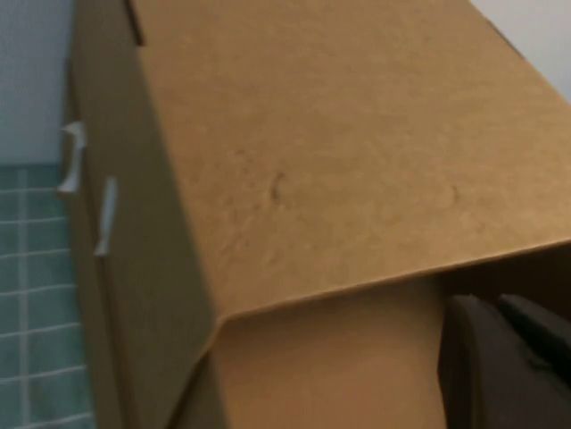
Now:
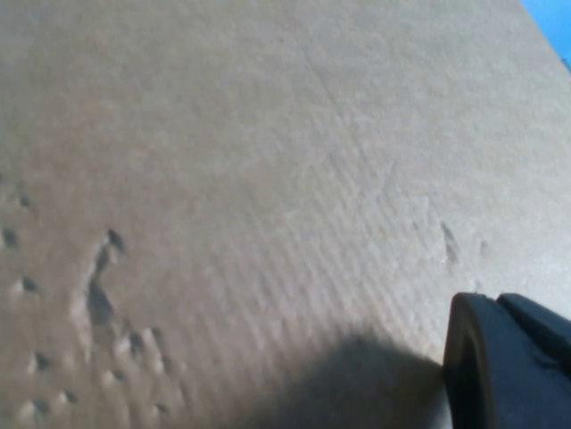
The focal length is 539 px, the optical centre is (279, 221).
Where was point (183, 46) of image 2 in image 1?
[290, 93]
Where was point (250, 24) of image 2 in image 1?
[323, 86]
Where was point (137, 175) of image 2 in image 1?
[267, 132]
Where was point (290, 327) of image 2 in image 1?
[326, 187]
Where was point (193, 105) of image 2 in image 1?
[292, 113]
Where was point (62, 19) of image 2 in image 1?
[242, 84]
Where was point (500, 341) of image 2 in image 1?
on the gripper
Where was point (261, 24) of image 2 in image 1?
[329, 86]
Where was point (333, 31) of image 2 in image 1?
[369, 89]
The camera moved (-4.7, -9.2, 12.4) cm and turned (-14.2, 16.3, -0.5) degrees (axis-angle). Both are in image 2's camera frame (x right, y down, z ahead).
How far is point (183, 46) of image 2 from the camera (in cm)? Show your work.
Match in image 1: (290, 93)
Lens distortion: small
Without the rotation = (290, 93) rotated by (14.2, -16.3, 0.5) degrees = (128, -70)
Disparity in y = -70 - 46 = -116 px
Pixels from centre = -70 - 221 = -291 px
Depth = (focal length · move down - pixels from centre · move ahead) / disparity = (539 · (-9.2) - (-291) · 12.4) / (-116) = (-4958.8 - (-3608.4)) / (-116) = -1350.4 / (-116) = 11.6 cm
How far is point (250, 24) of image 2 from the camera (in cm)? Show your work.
Match in image 1: (323, 86)
Lens distortion: small
Without the rotation = (323, 86) rotated by (14.2, -16.3, 0.5) degrees = (166, -74)
Disparity in y = -74 - 24 = -98 px
Pixels from centre = -74 - 221 = -295 px
Depth = (focal length · move down - pixels from centre · move ahead) / disparity = (539 · (-9.2) - (-295) · 12.4) / (-98) = (-4958.8 - (-3658)) / (-98) = -1300.8 / (-98) = 13.3 cm
